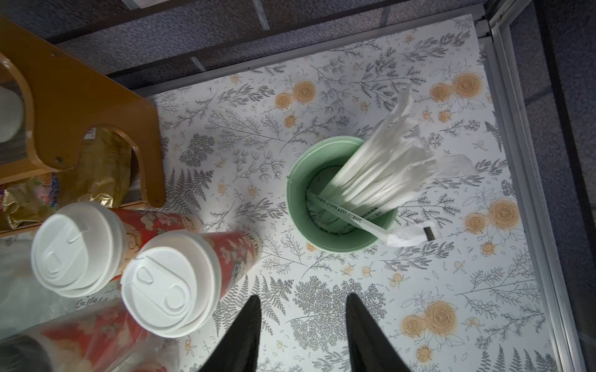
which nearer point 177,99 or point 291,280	point 291,280
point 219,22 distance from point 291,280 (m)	0.411
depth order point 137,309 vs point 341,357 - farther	point 341,357
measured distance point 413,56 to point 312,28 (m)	0.180
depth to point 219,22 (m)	0.337
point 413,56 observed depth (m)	0.351
